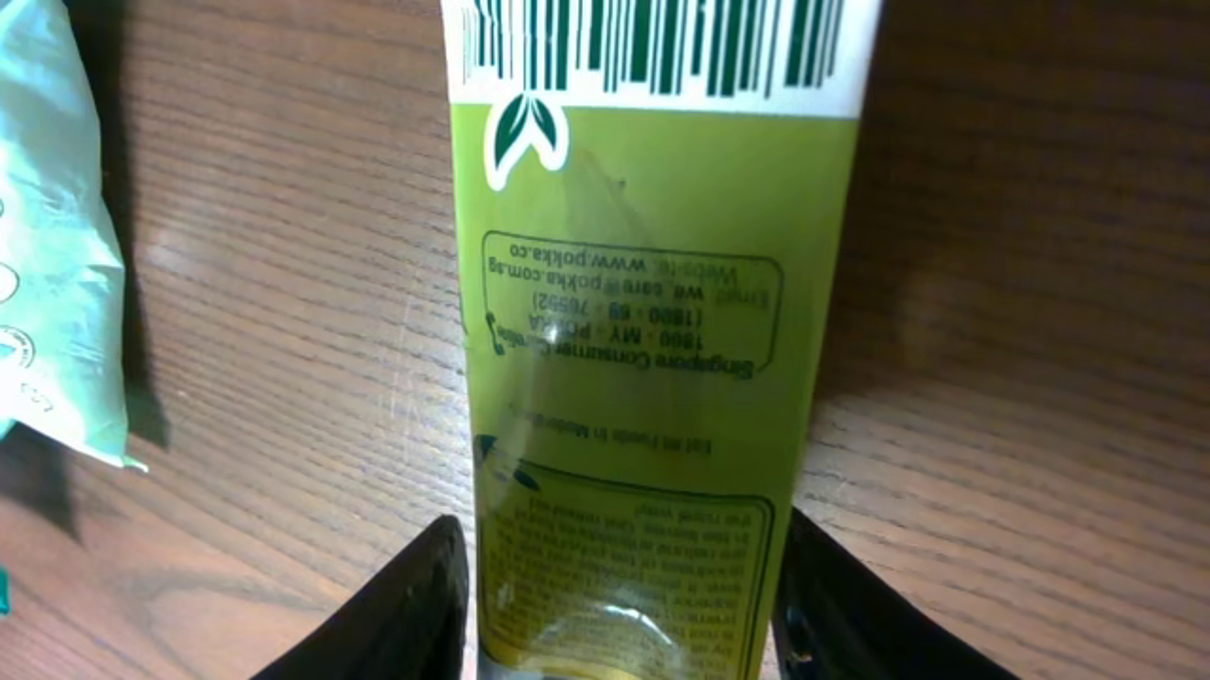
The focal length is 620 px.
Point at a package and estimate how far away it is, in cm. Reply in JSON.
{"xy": [61, 261], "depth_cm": 14.1}
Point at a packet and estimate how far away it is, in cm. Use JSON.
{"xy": [653, 116], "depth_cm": 5.4}
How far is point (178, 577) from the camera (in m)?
0.197
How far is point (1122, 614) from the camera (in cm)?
10.7
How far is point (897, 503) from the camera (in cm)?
11.4
